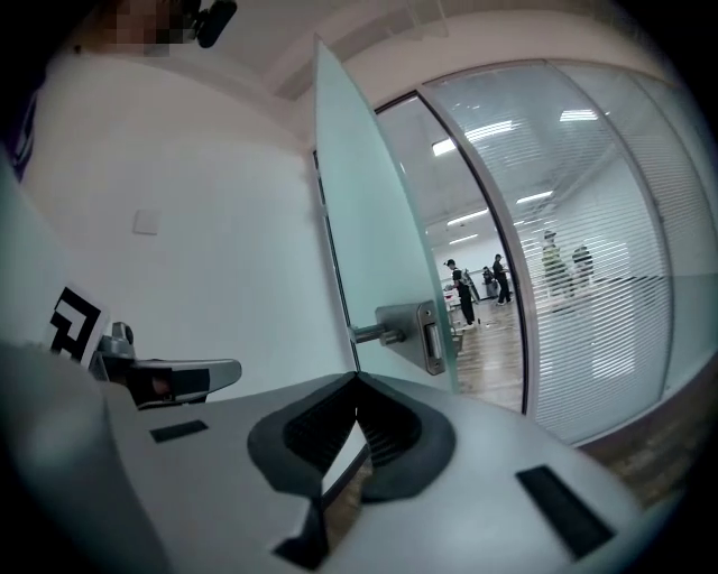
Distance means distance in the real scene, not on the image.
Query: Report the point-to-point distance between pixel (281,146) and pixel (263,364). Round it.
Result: Around 132 cm.
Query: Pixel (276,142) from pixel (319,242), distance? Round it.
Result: Around 77 cm.
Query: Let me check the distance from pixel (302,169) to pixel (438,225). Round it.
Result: Around 521 cm.
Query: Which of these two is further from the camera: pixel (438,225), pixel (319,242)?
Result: Pixel (438,225).
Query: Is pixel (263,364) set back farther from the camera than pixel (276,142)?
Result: No.
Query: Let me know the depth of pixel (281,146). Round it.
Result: Around 89 cm.
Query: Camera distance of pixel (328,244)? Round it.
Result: Around 110 cm.
